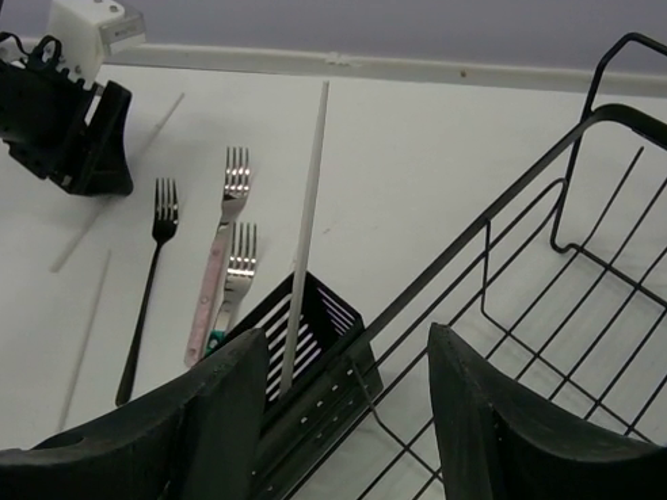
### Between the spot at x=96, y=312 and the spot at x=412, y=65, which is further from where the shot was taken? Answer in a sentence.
The spot at x=412, y=65 is the farther one.

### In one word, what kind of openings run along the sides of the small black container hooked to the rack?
Slots

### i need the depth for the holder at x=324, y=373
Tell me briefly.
Looks like 268 mm.

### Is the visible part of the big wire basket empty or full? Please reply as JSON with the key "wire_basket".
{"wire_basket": "empty"}

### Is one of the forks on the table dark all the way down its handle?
Yes, one of the forks is dark from its tines to the end of its handle.

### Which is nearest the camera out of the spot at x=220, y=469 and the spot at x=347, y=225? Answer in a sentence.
That would be the spot at x=220, y=469.

